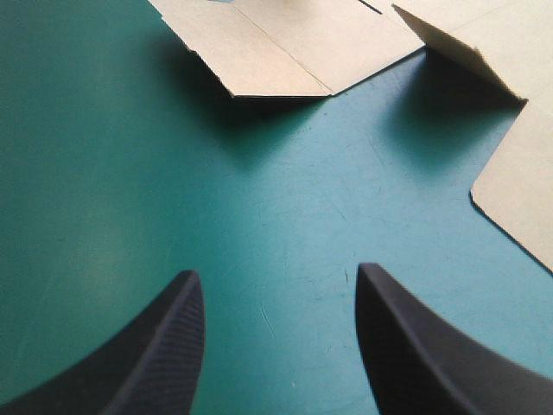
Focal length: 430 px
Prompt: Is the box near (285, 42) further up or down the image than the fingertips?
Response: Up.

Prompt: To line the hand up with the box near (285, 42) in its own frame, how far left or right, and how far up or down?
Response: Right 0.013 m, then up 0.055 m.

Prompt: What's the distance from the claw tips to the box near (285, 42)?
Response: Approximately 0.326 m.

